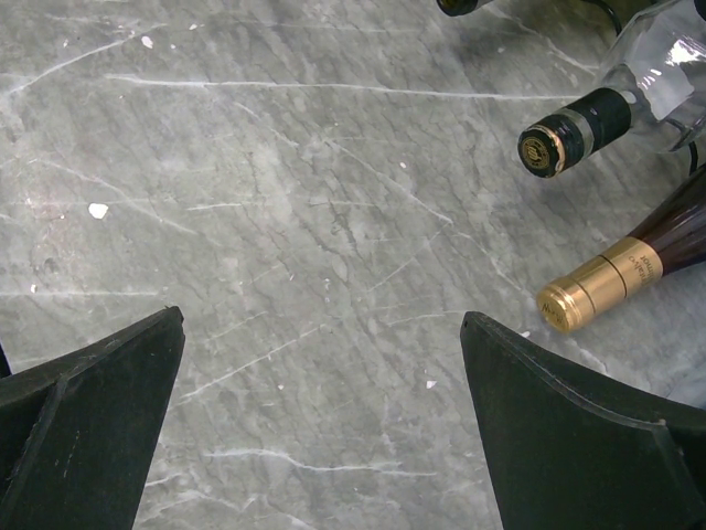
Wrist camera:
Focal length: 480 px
Where does the bottle at (701, 50) sit, left or right, with respect to the gripper? The bottle at (701, 50)? right.
How far must I push the gripper forward so the fingertips line up with the bottle at (701, 50) (cm)? Around 16.1 centimeters forward.
